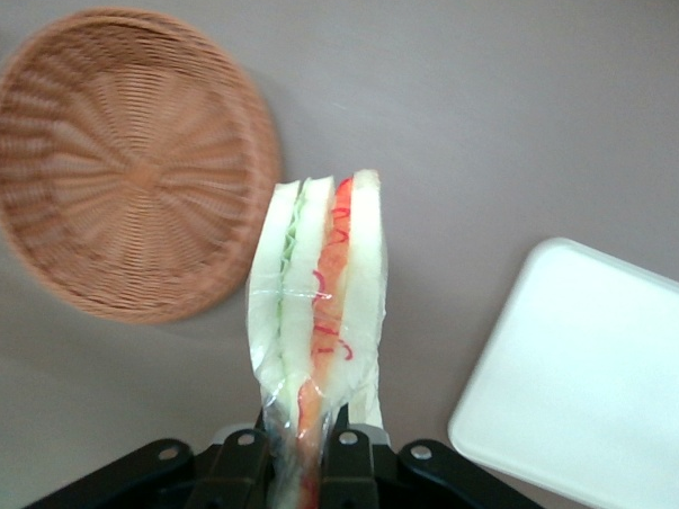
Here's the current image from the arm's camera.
What's the distance from my viewpoint to the sandwich located at (321, 297)? [inches] Round it. Answer: 6 inches.
Quick one: depth of the cream tray located at (595, 381)? [inches] Round it. Answer: 19 inches.
please estimate depth for the empty basket located at (126, 179)
[inches] Round it. Answer: 18 inches.
Range to the point at (349, 326)? [inches] Round it. Answer: 5 inches.
What depth would a depth sensor at the camera report for the point at (32, 94)? [inches] Round it. Answer: 17 inches.
From where this photo was taken, how far away is the point at (170, 479)? [inches] Round it. Answer: 4 inches.
What's the depth of the point at (5, 268) in this frame? [inches] Round it. Answer: 19 inches.
In this picture, how far from the camera is the point at (548, 405)? [inches] Round it. Answer: 19 inches.
